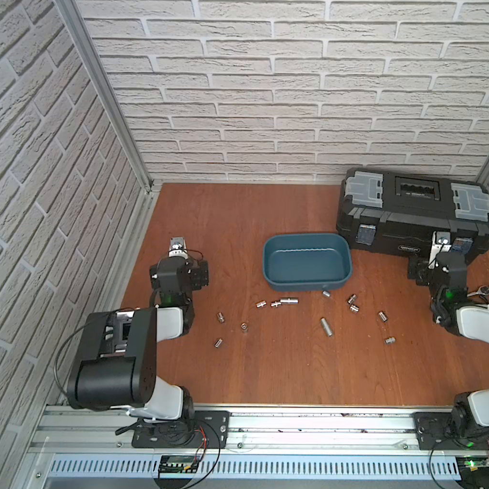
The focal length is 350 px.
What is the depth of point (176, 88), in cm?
98.9
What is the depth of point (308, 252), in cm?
105.0
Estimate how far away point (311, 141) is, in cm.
114.1
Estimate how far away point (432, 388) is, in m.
0.817
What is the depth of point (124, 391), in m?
0.435
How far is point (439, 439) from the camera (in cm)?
73.9
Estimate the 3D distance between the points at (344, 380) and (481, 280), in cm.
49.9
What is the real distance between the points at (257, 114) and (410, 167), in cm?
56.0
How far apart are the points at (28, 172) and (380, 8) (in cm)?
85.8
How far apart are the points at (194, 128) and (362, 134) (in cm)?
53.6
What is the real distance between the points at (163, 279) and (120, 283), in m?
0.377
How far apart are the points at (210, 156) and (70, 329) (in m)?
0.638
